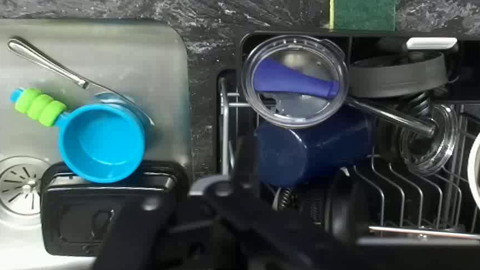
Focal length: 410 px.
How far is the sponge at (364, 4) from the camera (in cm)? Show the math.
True span ≈ 8.4 cm
Endpoints: (329, 4), (396, 4)
Span in pixels = 396 − 329 = 67 px
Distance = focal length × true span / span in pixels = 410 × 8.4 / 67 = 51.4 cm
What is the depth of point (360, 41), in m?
0.367
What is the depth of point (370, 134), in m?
0.421
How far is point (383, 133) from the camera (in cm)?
46.1
